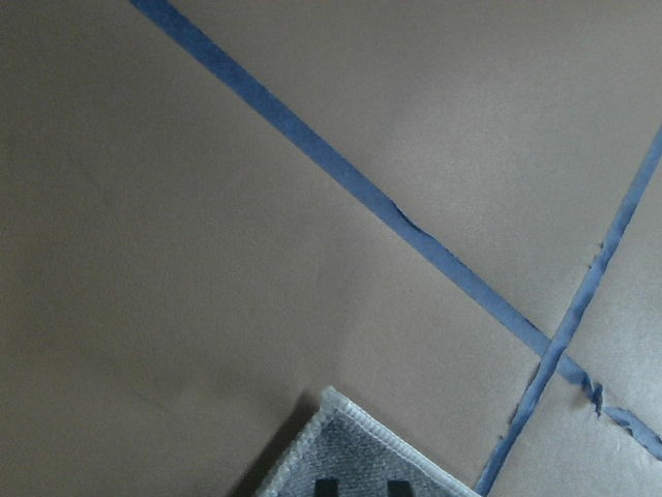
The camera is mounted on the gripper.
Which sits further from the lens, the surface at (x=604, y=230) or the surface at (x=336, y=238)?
The surface at (x=604, y=230).
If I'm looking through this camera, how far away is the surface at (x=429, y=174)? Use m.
0.217 m.
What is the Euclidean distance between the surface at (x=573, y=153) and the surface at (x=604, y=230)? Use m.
0.044 m.
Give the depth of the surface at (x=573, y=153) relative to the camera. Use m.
0.248 m.
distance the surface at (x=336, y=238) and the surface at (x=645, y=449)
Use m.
0.207 m.
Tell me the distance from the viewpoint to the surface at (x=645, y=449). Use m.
0.255 m.
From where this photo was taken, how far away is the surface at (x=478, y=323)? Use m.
0.222 m.
